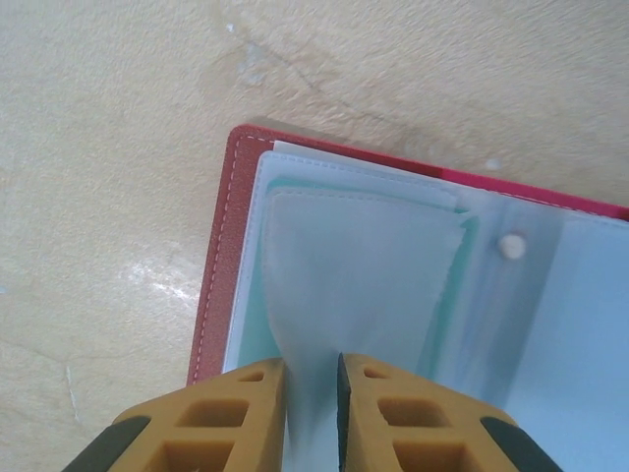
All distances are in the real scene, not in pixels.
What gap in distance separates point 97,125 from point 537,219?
0.128 meters

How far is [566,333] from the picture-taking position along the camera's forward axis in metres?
0.096

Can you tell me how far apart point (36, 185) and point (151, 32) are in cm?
6.2

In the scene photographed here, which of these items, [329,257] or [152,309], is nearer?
[329,257]

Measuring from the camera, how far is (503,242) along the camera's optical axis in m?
0.100

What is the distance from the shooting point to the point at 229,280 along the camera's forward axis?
0.383ft

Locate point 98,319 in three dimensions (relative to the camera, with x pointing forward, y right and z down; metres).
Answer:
(0.129, -0.071, 0.029)

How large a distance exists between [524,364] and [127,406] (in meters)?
0.127

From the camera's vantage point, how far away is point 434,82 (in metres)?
0.100

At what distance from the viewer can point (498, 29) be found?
9.5 centimetres

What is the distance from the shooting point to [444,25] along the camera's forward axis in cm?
9.7

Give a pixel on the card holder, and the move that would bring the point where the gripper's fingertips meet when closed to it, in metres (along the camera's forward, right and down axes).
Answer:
(211,295), offset (0.025, -0.031, -0.015)

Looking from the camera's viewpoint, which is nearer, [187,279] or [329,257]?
[329,257]

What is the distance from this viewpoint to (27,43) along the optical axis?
0.381ft

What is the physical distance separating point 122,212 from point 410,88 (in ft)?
0.305

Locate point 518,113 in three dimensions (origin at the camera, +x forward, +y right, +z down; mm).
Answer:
(98, 53, -31)

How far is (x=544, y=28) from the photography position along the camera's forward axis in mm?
94

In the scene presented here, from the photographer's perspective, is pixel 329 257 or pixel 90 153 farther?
pixel 90 153
